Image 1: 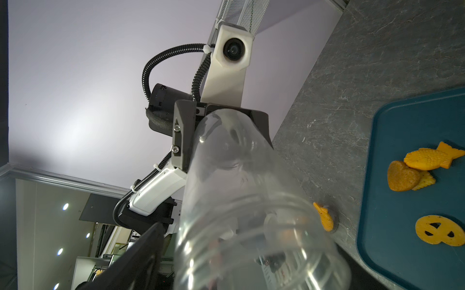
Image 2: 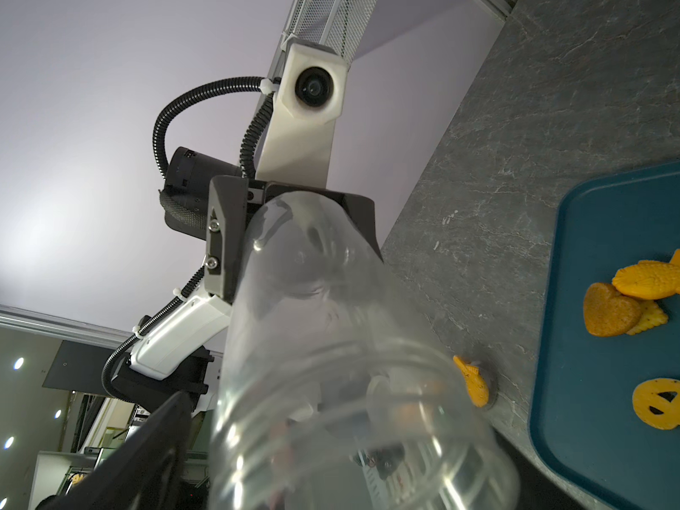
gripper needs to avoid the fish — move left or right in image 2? Left
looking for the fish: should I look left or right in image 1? Right
